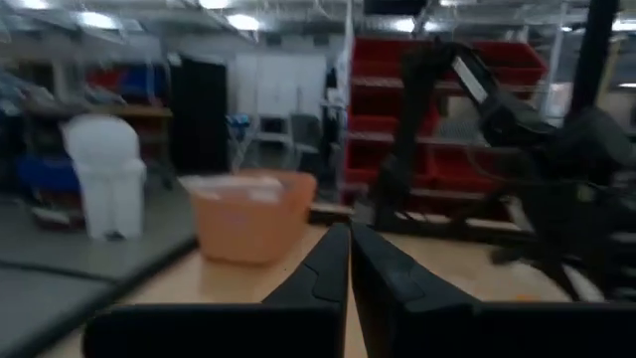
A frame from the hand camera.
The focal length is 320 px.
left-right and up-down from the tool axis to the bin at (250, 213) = 12.5 centimeters left / 17.4 centimeters down
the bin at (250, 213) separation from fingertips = 43.8 centimeters
